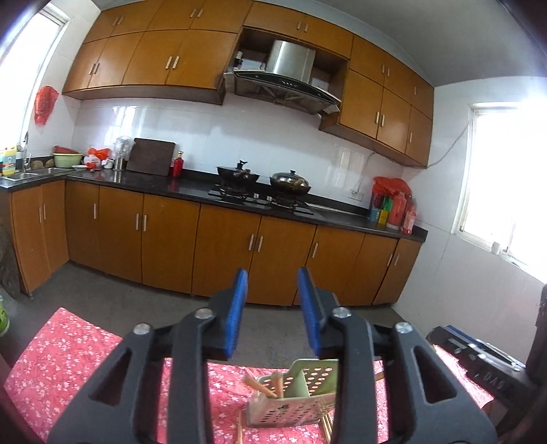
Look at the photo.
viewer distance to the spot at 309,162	183.2 cm
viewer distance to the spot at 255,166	175.6 cm
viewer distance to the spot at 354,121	142.9 cm
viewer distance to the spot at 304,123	173.0 cm
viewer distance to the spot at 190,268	131.1 cm
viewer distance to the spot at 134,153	145.6 cm
